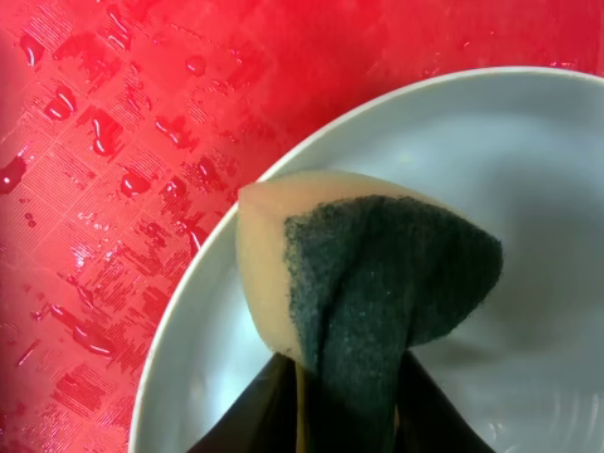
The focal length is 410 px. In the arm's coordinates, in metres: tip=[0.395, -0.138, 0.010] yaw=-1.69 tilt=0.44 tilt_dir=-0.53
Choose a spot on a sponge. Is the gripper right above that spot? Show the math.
Sponge: pixel (368, 268)
Spot straight below the gripper: (340, 371)
Offset right in the picture ≈ 0.002 m
Offset up in the picture ≈ 0.027 m
Picture right, in the arm's axes = (cos(yaw), sin(yaw)) = (cos(-1.69), sin(-1.69)) = (-0.119, -0.993)
Picture up, in the arm's axes = (-sin(yaw), cos(yaw)) = (0.993, -0.119)
Move = offset right * picture right + offset up * picture up = 0.002 * (-0.119, -0.993) + 0.027 * (0.993, -0.119) = (0.027, -0.005) m
Goal = tip + move = (0.395, -0.138) + (0.027, -0.005) = (0.422, -0.143) m
Distance to move = sqrt(0.027^2 + (-0.005)^2) = 0.027 m
Lined up (within 0.02 m)? 0.027 >= 0.02, so no
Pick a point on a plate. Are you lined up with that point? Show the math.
Plate: pixel (580, 366)
Spot straight below the gripper: (340, 371)
Offset right in the picture ≈ 0.080 m
Offset up in the picture ≈ -0.013 m
Picture right, in the arm's axes = (cos(yaw), sin(yaw)) = (cos(-1.69), sin(-1.69)) = (-0.119, -0.993)
Picture up, in the arm's axes = (-sin(yaw), cos(yaw)) = (0.993, -0.119)
Move = offset right * picture right + offset up * picture up = 0.080 * (-0.119, -0.993) + (-0.013) * (0.993, -0.119) = (-0.022, -0.078) m
Goal = tip + move = (0.395, -0.138) + (-0.022, -0.078) = (0.373, -0.216) m
Distance to move = sqrt((-0.022)^2 + (-0.078)^2) = 0.081 m
Lined up (within 0.02 m)? 0.081 >= 0.02, so no
